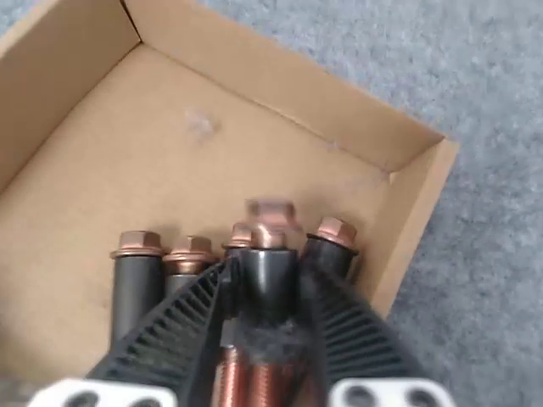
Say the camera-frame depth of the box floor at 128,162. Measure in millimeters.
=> I'd say 194 mm.
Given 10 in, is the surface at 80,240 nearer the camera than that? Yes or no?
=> yes
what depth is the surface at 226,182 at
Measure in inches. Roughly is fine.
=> Depth: 8 in.
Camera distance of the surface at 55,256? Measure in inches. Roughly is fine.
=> 7 in, roughly.
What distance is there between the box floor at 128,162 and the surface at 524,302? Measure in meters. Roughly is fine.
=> ~0.21 m
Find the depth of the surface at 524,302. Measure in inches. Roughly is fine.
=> It's 7 in away.
